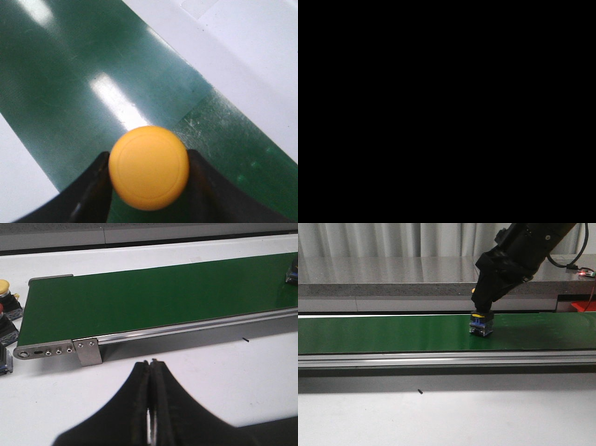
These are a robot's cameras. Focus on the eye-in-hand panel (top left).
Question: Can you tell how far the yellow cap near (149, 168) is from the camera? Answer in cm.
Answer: 10.1

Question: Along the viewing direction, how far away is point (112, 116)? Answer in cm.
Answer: 19.3

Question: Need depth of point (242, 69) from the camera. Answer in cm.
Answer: 26.8

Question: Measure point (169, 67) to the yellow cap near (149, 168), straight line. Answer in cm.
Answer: 11.8

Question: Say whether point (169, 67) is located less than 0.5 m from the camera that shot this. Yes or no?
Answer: yes

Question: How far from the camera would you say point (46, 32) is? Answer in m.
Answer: 0.218

